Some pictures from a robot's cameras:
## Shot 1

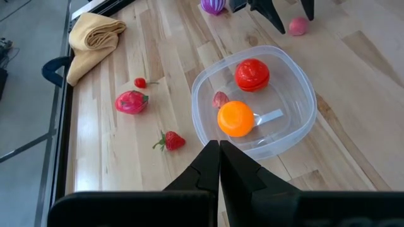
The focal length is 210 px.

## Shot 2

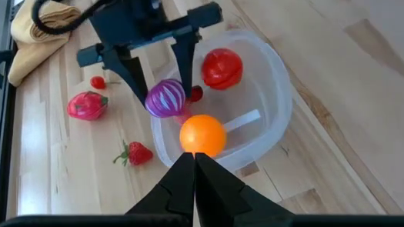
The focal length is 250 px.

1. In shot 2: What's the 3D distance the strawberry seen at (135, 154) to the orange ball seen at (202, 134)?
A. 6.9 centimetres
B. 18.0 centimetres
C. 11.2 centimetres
C
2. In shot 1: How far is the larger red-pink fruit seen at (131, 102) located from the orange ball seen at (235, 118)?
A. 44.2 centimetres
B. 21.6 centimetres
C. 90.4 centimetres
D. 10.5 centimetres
B
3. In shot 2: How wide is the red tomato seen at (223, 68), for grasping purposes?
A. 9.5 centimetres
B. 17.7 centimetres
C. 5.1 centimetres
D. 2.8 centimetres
C
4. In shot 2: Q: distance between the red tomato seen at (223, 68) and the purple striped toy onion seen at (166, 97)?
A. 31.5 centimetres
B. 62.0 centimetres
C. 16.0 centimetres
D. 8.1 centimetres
D
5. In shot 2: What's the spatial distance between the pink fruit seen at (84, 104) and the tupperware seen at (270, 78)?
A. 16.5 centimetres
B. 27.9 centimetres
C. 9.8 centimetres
B
